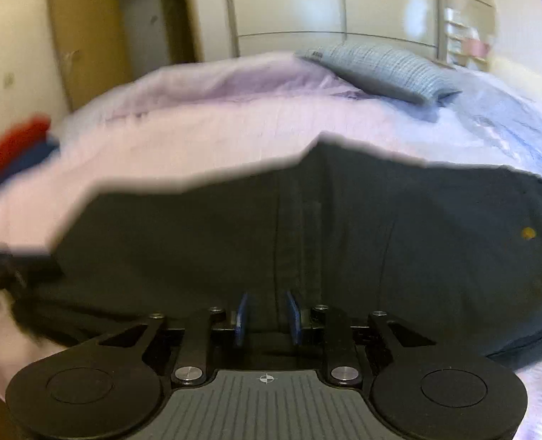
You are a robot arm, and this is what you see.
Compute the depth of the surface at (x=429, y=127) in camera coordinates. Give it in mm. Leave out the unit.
477

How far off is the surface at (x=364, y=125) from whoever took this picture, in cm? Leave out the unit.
49

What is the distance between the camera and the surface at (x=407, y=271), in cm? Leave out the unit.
15

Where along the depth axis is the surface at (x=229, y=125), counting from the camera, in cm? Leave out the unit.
55

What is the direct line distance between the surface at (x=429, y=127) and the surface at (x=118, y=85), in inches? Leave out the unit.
90

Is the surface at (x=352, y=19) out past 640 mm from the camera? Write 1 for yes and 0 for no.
1

